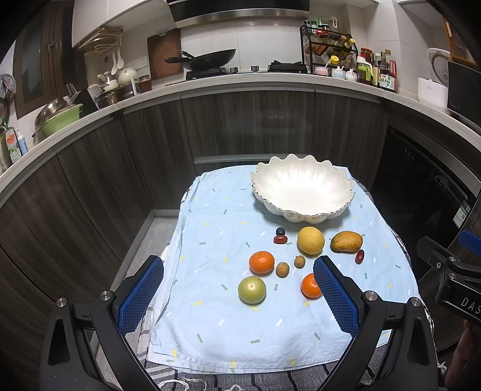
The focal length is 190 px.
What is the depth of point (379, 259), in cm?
30.7
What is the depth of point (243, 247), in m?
0.39
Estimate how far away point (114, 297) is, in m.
0.06
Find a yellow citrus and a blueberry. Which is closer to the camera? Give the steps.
Yellow citrus: at (311, 240), depth ≈ 33.2 cm
Blueberry: at (280, 230), depth ≈ 40.7 cm
Depths: 33.2 < 40.7
Closer to the camera: yellow citrus
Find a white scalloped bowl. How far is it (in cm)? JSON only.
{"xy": [302, 187], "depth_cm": 53.7}
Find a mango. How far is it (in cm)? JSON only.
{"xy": [346, 241], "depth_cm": 33.4}
